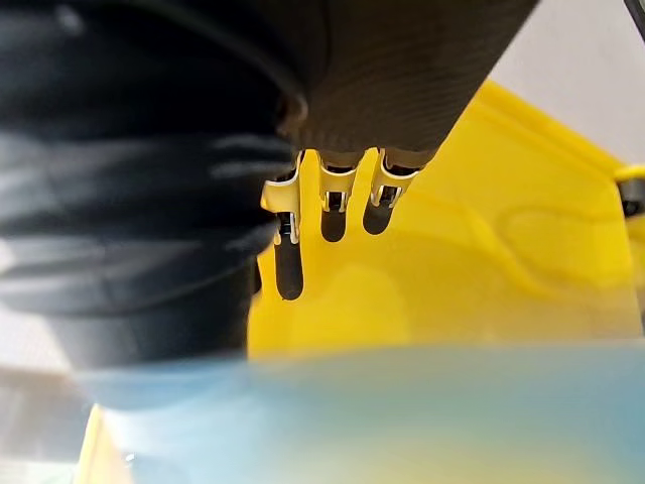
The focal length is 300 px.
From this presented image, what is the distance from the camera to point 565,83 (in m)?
0.334

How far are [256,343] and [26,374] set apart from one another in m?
0.108

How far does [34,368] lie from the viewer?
144 mm

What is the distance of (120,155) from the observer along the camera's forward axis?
1.73 inches

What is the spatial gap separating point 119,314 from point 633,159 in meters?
0.494

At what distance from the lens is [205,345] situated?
62 millimetres

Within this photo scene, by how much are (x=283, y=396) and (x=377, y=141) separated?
0.434 feet

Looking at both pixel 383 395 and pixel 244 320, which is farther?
pixel 383 395

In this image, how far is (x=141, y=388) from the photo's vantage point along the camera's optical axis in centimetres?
6.1

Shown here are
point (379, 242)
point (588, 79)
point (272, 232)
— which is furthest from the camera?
point (588, 79)

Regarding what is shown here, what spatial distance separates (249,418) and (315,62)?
0.080 metres

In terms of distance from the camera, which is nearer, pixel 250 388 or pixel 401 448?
pixel 250 388

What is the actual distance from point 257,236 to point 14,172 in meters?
0.037

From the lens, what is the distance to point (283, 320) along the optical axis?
181 mm

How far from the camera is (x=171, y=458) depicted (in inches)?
2.65

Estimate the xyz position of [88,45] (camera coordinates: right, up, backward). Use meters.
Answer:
(-0.027, 0.025, -0.036)

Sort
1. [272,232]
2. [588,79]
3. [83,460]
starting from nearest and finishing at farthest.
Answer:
1. [272,232]
2. [83,460]
3. [588,79]

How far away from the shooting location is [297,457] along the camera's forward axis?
147mm

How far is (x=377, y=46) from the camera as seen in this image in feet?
0.183

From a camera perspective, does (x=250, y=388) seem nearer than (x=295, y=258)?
Yes

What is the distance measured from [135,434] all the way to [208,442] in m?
0.015

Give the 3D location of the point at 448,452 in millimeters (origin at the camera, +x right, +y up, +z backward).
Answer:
(82, -118, -180)

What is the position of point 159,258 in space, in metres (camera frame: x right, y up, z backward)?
(-0.026, -0.001, -0.052)
